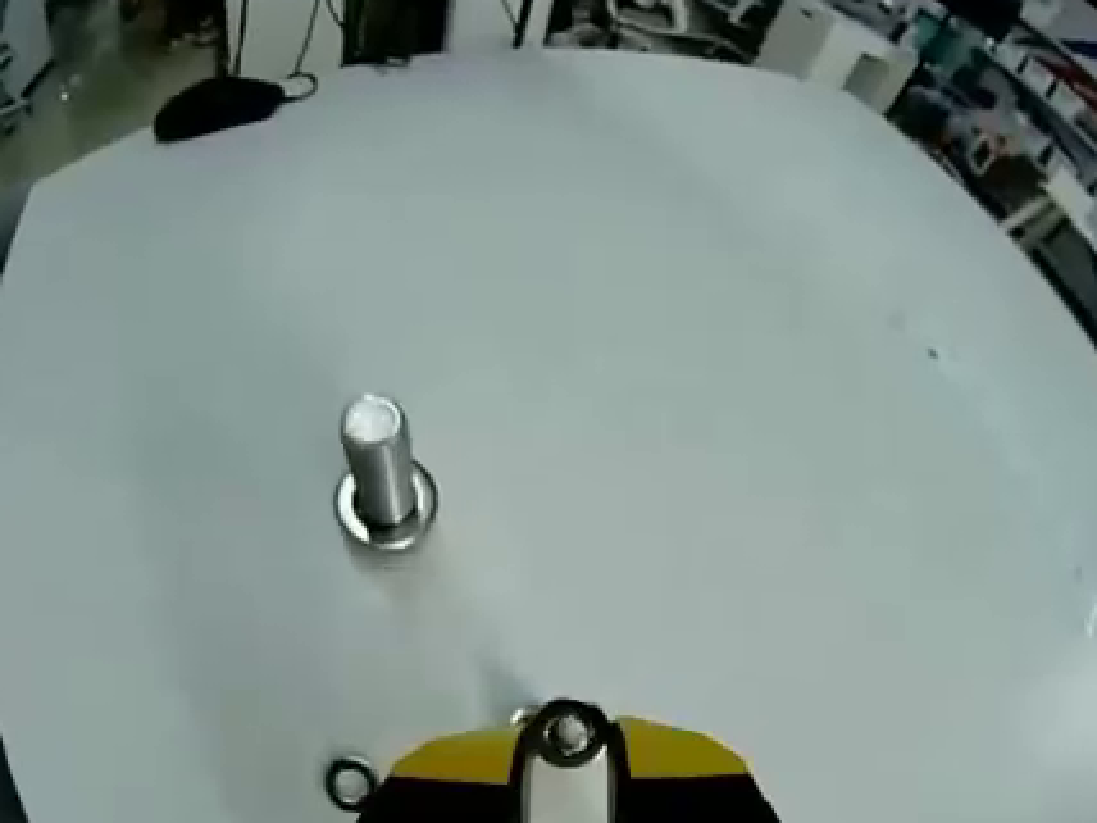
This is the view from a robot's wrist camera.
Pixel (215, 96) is 0.9 inches above the table.
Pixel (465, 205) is 0.0 inches above the table.
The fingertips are 2.2 inches off the table.
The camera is 7.5 inches above the table.
